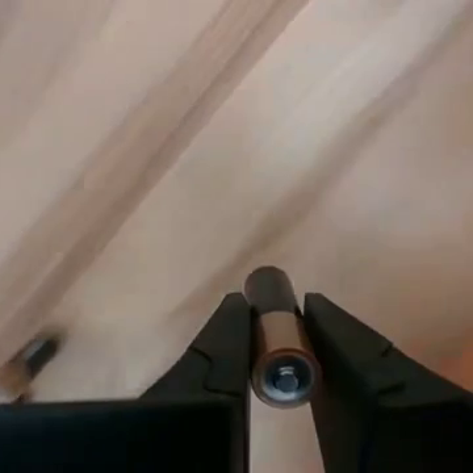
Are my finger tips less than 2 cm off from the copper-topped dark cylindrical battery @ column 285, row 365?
no
